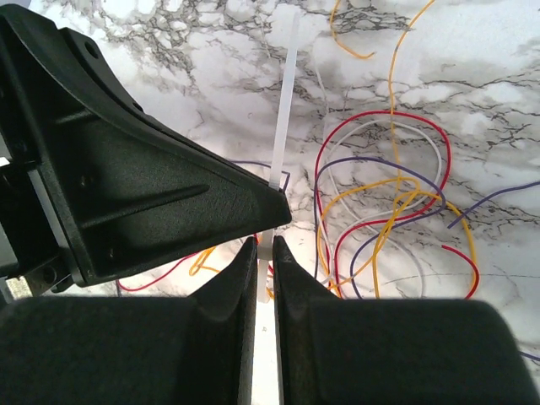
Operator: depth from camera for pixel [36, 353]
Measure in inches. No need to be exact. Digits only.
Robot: 1
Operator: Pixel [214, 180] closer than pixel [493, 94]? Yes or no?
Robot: Yes
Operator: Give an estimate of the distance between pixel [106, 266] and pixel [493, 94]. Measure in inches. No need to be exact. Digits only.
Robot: 10
